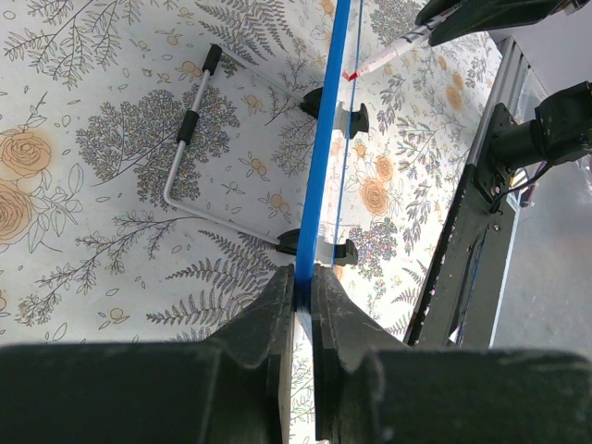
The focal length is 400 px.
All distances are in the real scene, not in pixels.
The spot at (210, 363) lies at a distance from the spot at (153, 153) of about twenty-nine centimetres.
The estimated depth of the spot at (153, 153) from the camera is thirty centimetres.
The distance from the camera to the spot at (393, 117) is forty-eight centimetres.
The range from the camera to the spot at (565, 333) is sixty-two centimetres.
